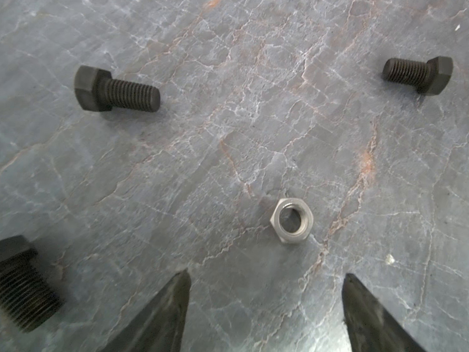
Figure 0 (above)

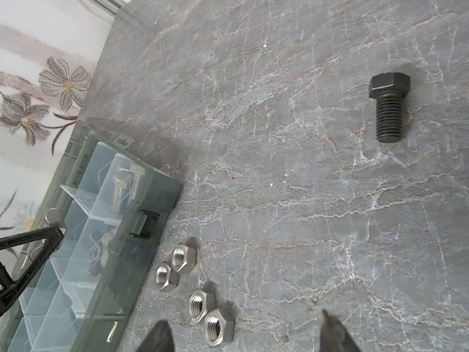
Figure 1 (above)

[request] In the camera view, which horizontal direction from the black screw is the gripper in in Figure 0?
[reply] Right.
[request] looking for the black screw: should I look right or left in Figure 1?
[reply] Right.
